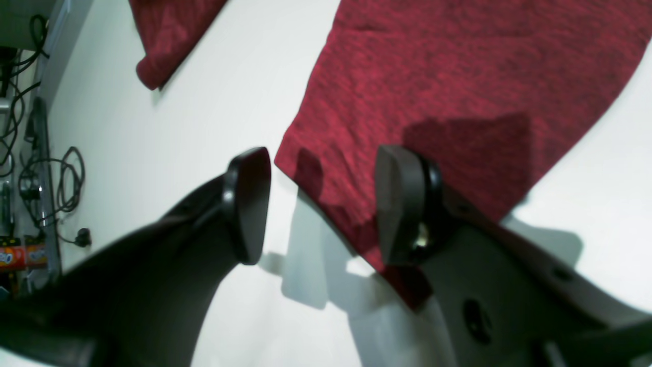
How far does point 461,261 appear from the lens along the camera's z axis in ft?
0.24

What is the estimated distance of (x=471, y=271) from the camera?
7.0 cm

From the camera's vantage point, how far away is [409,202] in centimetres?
7.6

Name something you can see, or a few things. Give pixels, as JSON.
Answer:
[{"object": "cuff", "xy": [357, 204]}]
